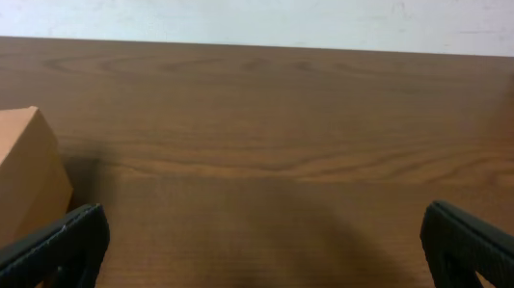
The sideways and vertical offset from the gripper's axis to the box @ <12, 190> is 6.4 in left and 2.4 in down.
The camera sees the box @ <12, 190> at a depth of 8.1 in.
